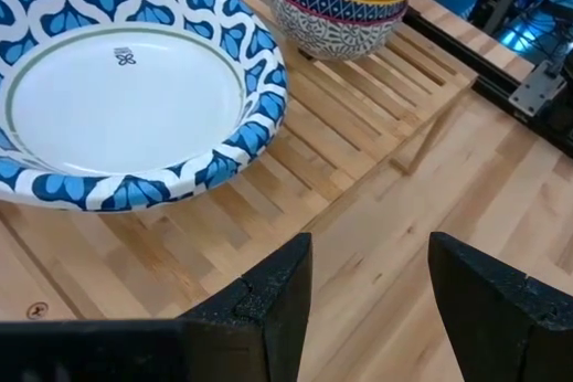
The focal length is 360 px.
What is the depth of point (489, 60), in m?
0.720
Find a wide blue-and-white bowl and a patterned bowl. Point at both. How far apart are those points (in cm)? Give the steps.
Wide blue-and-white bowl: at (127, 95), depth ≈ 23.1 cm
Patterned bowl: at (341, 17), depth ≈ 25.4 cm
Gap across the image ≈ 15.3 cm
Depth gap = 25.4 − 23.1 = 2.3 cm
Straight-line distance = √(gap across the image² + depth gap²) = √(15.3² + 2.3²) = 15.5 cm
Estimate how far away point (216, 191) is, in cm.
23.4
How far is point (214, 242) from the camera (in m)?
0.215
